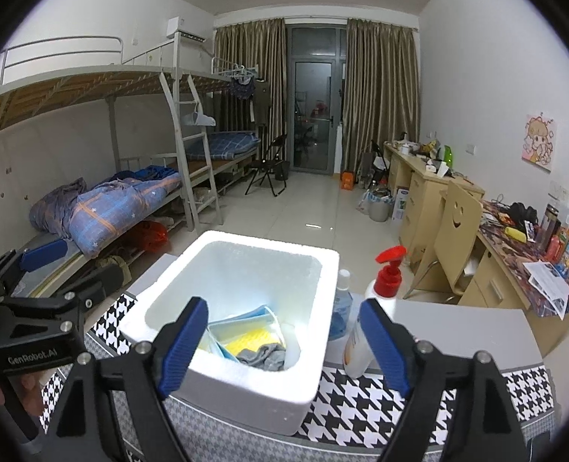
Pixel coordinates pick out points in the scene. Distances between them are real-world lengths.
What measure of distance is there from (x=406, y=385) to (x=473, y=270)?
1044 millimetres

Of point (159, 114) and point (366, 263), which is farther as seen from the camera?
point (159, 114)

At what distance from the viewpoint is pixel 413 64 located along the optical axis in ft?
7.82

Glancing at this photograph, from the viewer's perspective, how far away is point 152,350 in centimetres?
6.8

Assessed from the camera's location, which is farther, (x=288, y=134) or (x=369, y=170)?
(x=288, y=134)

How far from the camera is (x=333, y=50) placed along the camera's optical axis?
9.062 feet

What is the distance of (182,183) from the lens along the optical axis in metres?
1.84

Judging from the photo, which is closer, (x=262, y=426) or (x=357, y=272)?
(x=262, y=426)

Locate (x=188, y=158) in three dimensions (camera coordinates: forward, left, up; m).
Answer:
(2.785, 1.280, 0.979)

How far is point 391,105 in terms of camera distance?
9.257ft

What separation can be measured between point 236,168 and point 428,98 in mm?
2941

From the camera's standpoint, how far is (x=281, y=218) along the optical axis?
235.1 centimetres

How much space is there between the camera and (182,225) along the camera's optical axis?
2.18 m

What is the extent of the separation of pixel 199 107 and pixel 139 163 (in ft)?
2.94

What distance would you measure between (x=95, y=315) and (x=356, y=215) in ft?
8.37

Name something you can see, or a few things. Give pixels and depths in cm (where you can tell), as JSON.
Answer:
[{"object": "foam box", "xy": [322, 362]}, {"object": "grey cloth", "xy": [264, 355], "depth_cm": 24.3}]

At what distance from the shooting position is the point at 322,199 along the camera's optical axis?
2825 mm

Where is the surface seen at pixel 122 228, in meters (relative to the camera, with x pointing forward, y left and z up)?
(1.068, 0.910, 0.021)
